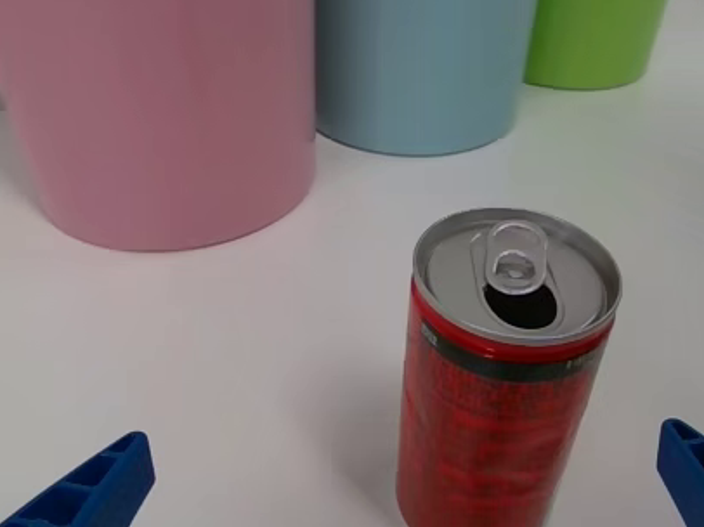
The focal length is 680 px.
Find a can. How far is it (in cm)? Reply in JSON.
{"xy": [508, 387], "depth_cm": 16.2}
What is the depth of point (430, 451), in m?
0.189
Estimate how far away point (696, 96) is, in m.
0.512
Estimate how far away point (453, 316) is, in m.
0.158
